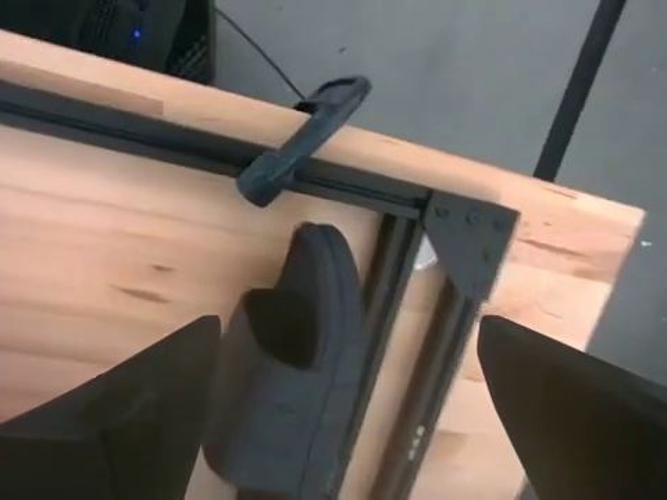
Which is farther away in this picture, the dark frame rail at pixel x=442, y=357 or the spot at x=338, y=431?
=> the dark frame rail at pixel x=442, y=357
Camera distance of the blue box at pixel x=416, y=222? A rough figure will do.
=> not in the image
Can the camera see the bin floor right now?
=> no
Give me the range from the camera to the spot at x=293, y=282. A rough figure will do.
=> 24 cm
